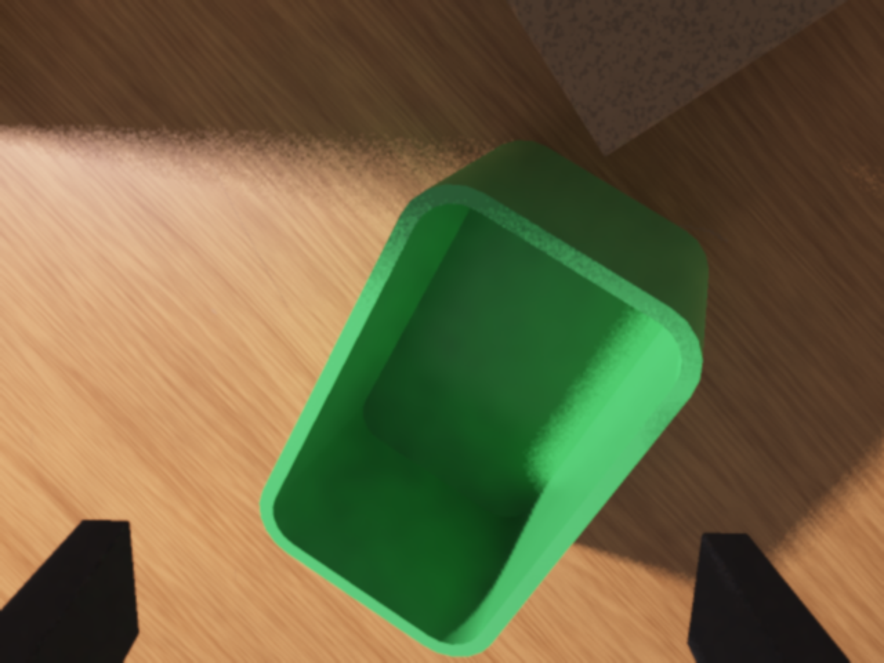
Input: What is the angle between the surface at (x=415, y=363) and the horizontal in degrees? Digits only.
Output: 0
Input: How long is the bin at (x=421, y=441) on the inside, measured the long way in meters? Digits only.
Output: 0.108
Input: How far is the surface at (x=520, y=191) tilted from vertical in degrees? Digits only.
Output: 0
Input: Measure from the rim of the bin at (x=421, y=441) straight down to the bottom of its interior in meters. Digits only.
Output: 0.060
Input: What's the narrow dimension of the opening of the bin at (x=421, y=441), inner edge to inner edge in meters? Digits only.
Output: 0.064
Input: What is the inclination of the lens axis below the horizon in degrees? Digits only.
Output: 62
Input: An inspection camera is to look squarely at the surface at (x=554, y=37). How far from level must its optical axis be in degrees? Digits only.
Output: 90
